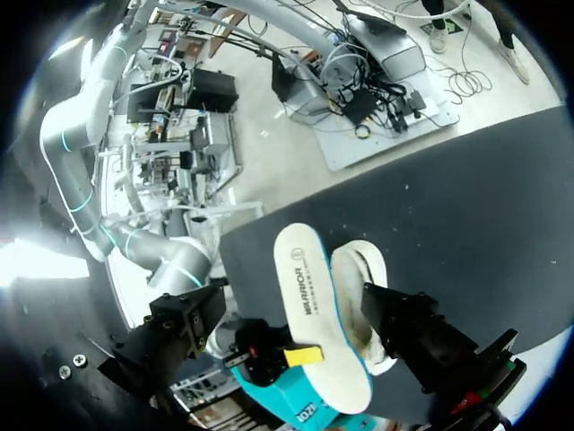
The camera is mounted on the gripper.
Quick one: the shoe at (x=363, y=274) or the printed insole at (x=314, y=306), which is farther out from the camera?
the shoe
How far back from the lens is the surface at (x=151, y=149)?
around 1.435 meters
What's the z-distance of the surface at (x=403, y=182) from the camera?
around 0.233 meters
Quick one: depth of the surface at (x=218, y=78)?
around 1.553 meters
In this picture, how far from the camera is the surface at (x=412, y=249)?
around 0.236 meters
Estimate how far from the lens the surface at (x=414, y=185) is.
around 0.221 meters
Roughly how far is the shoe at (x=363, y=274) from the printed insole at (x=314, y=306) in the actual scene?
around 0.103 meters
